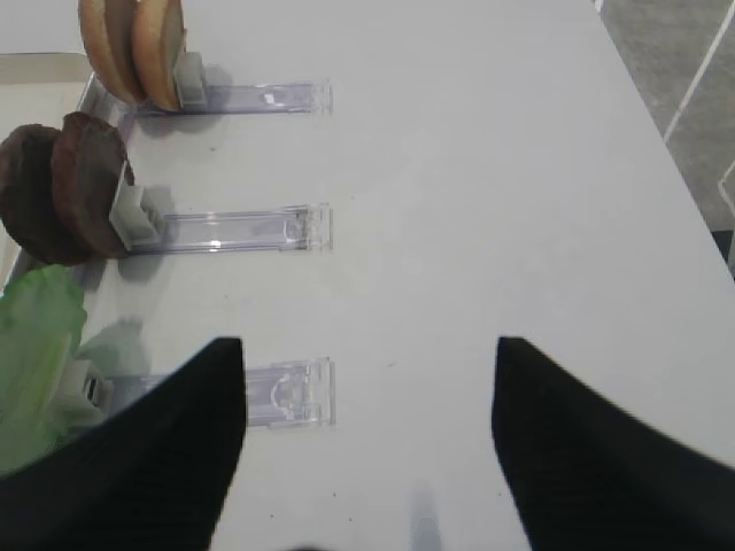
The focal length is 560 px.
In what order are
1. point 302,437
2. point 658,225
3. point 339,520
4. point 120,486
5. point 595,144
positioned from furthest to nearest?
point 595,144, point 658,225, point 302,437, point 339,520, point 120,486

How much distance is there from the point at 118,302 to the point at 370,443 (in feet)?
0.62

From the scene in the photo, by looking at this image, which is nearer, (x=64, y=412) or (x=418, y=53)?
(x=64, y=412)

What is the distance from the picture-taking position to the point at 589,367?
0.34 metres

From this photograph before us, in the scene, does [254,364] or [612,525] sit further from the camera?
[254,364]

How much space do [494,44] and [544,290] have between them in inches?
11.16

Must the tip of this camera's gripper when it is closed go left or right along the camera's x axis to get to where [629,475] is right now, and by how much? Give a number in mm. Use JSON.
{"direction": "right", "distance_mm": 32}

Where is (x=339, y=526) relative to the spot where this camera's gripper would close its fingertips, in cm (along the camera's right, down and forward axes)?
(-1.6, 11.3, 16.8)

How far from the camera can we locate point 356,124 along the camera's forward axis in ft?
1.56

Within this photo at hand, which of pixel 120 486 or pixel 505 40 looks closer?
pixel 120 486

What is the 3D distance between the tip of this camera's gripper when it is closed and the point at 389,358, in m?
0.23

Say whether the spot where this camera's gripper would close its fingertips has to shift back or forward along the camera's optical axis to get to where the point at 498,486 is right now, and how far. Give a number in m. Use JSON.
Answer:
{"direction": "forward", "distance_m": 0.181}

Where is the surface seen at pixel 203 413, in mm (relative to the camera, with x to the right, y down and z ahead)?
(-28, 26, 95)

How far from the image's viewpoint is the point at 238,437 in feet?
0.38

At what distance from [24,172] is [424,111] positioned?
30.3 centimetres

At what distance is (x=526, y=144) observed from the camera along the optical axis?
0.46 m

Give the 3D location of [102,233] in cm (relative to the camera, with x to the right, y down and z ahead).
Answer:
(-16.6, -1.5, 34.9)

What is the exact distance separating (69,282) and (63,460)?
0.27 meters

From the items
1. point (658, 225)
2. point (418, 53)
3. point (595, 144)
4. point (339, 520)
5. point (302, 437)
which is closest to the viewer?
point (339, 520)

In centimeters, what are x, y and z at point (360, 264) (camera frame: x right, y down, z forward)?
(-0.8, 0.5, 38.9)

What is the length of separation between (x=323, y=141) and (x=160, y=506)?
0.41m

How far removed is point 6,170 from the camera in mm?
321

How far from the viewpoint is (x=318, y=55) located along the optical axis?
53.2cm

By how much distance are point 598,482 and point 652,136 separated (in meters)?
0.46

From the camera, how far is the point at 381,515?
11.56 inches

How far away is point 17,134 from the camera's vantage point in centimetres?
33.7

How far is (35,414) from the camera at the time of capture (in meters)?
0.27
